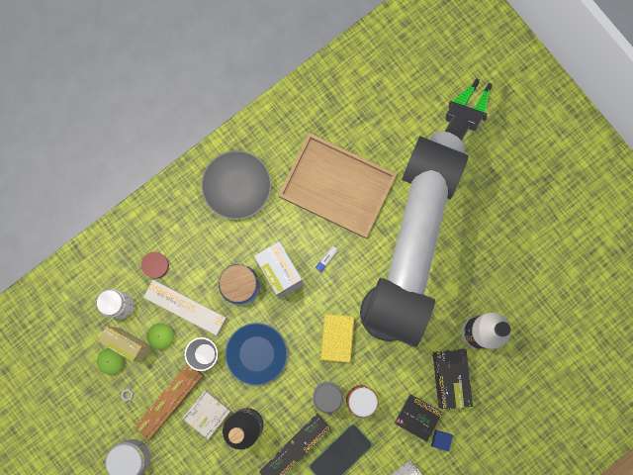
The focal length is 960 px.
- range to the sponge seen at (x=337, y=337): 2.19 m
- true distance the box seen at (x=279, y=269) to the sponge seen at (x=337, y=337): 0.23 m
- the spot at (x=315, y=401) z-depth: 2.07 m
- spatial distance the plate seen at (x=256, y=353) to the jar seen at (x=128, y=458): 0.37 m
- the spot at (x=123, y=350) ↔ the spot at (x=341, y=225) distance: 0.57 m
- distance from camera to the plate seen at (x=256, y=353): 2.22 m
